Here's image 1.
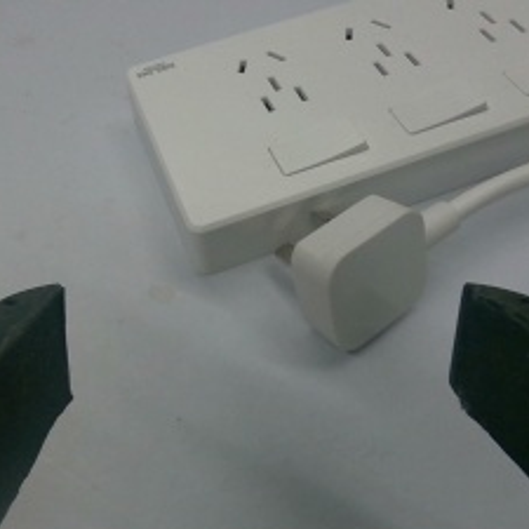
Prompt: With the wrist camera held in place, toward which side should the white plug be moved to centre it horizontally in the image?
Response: left

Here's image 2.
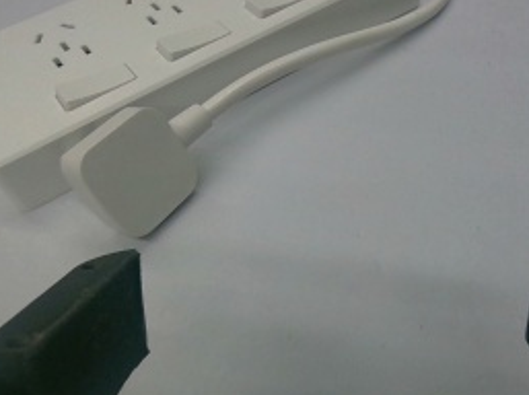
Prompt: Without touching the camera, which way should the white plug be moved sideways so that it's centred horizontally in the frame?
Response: right

